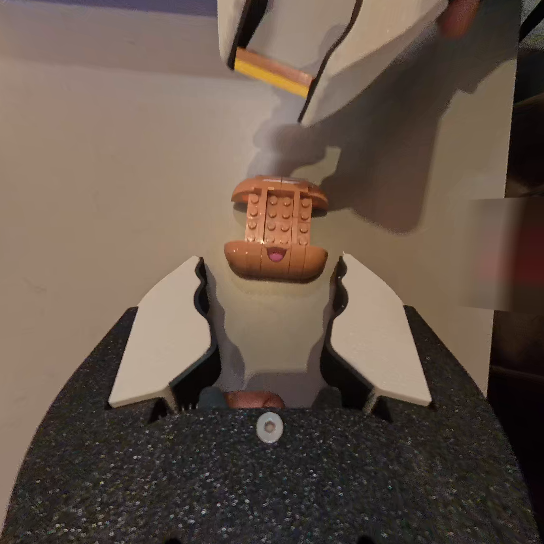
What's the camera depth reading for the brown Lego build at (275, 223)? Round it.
That's 13 centimetres.
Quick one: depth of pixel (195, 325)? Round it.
About 8 centimetres.
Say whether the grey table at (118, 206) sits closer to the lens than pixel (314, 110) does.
no
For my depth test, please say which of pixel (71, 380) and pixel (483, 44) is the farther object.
I think pixel (483, 44).
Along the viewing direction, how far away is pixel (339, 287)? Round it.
About 10 centimetres from the camera.
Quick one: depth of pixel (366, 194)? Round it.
Roughly 16 centimetres from the viewpoint.
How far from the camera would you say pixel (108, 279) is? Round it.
Looks like 14 centimetres.
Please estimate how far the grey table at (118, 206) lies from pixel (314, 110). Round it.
My estimate is 14 centimetres.
